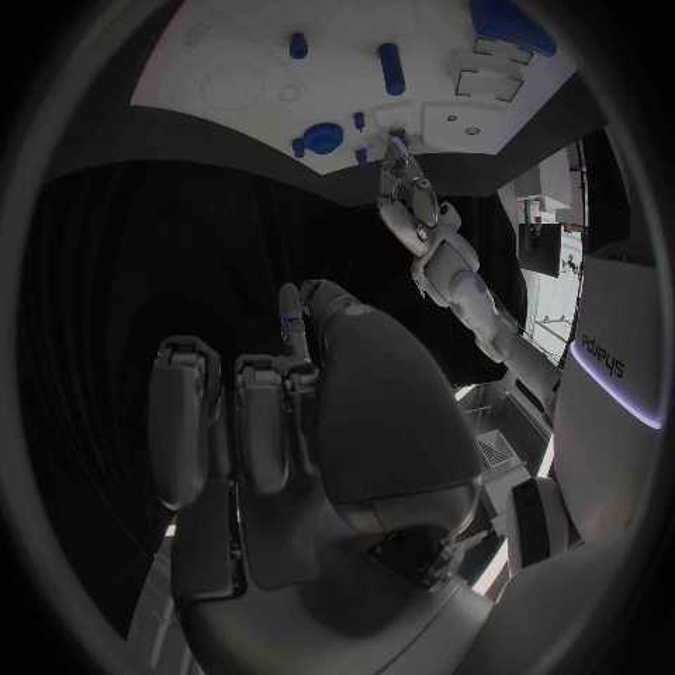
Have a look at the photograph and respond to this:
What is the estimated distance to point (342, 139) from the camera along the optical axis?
0.748 ft

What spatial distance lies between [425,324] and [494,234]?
2.624ft

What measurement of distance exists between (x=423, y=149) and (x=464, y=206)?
1.074 metres

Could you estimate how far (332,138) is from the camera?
0.218m

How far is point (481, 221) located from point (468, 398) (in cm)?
229.0

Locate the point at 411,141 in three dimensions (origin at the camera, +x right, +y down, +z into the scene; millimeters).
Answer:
(133, -267, 239)

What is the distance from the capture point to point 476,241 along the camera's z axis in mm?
1030

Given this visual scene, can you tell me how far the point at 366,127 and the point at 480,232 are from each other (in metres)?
1.306

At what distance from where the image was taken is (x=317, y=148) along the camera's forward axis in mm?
232

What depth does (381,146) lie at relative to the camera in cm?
26.9

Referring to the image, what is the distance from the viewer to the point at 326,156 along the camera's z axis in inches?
11.81

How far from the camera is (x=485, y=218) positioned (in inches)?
38.15

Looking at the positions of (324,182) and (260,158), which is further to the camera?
(324,182)

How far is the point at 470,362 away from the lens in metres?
1.204

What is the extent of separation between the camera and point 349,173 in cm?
40.7

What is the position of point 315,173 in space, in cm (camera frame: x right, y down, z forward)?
(-4.2, -31.2, 38.6)

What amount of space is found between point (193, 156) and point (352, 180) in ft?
1.329

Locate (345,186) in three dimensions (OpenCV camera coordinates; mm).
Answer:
(36, -369, 508)

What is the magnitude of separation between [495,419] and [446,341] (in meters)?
2.681

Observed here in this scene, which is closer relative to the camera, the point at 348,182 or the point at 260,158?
the point at 260,158
